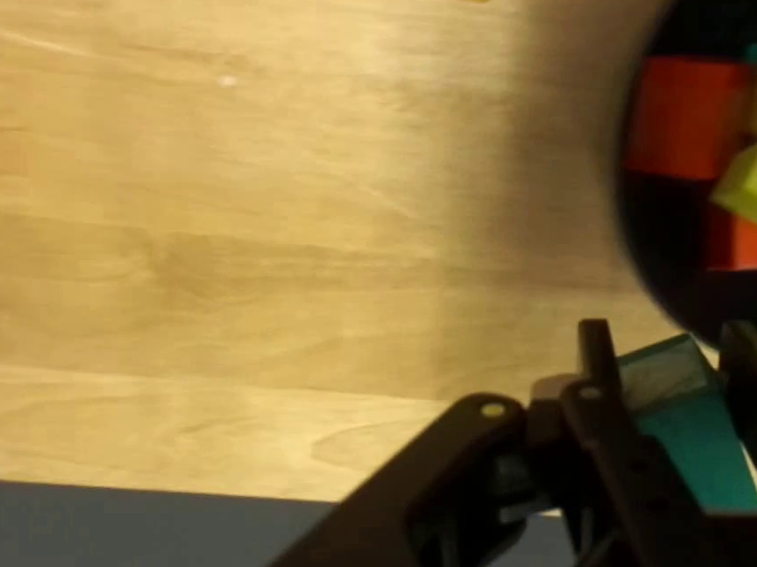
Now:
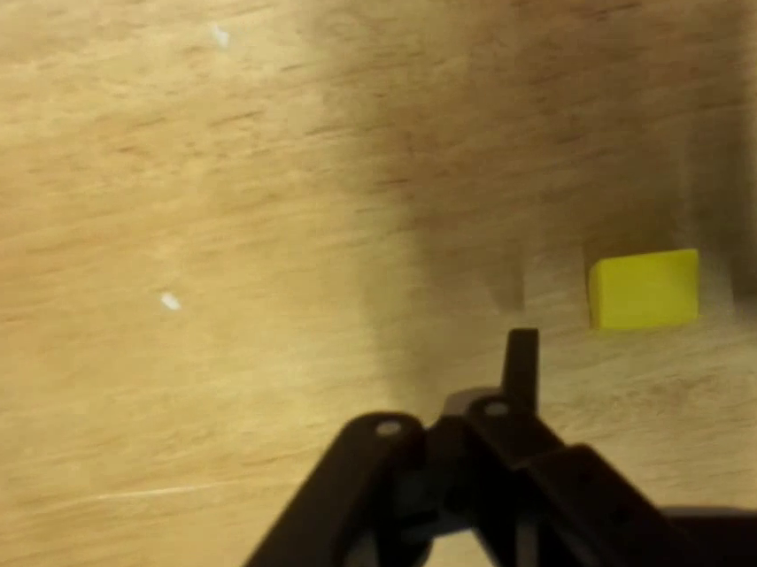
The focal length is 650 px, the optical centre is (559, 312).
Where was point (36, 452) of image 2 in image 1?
out of view
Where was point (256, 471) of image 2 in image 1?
[123, 55]
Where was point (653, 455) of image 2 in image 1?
[445, 161]
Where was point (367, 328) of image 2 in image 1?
out of view
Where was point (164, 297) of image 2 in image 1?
out of view
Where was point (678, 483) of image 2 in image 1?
[460, 195]
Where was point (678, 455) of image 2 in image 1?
[464, 169]
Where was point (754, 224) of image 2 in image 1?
out of view
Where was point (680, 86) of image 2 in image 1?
out of view
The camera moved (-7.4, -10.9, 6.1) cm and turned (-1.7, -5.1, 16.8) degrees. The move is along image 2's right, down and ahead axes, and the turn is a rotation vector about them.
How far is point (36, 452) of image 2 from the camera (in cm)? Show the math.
Match in image 1: out of view, so can't triangulate
Depth ≈ 19.5 cm
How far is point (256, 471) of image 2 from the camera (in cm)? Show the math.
Match in image 1: (123, 55)
Lens distortion: small
With the camera's turn undone = (123, 55) rotated by (1.7, 5.1, -16.8) degrees = (144, 171)
Disparity in y = 171 - 471 = -300 px
Pixels from centre = 171 - 312 = -141 px
Depth = (focal length × move down - pixels from centre × move ahead) / disparity = (650 × (-10.9) - (-141) × 6.1) / (-300) = (-7085 - (-860.1)) / (-300) = -6224.9 / (-300) = 20.7 cm
